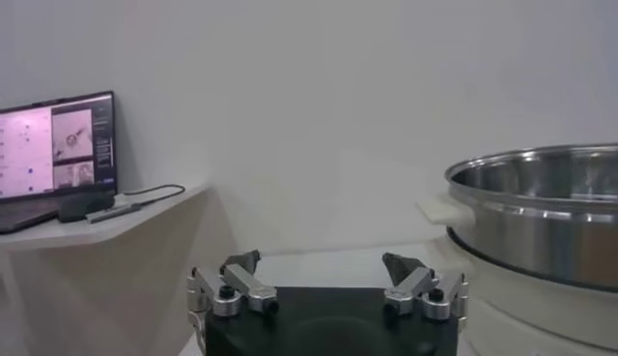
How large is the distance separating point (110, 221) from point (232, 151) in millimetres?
327

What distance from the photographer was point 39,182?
79.9cm

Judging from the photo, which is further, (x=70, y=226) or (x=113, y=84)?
(x=113, y=84)

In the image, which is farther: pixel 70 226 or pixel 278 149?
pixel 278 149

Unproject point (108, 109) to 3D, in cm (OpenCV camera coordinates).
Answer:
(-50.8, -17.4, 79.2)

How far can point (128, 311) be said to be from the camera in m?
0.90

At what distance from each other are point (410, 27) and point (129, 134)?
726 mm

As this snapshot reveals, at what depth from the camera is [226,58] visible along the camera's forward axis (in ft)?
2.46

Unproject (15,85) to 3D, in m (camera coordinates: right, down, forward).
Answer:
(-0.797, -0.253, 0.852)

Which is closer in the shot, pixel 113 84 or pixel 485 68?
pixel 485 68

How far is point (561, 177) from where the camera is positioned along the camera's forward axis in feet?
1.52

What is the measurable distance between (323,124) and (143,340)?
0.80m

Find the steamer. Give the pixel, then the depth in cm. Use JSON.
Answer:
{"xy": [541, 222], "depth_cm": 27.8}

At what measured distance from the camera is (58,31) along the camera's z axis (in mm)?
812

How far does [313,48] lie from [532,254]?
0.59m

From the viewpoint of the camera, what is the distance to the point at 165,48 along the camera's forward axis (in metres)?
0.77

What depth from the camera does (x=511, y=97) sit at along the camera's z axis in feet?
2.16

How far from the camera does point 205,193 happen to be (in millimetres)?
803
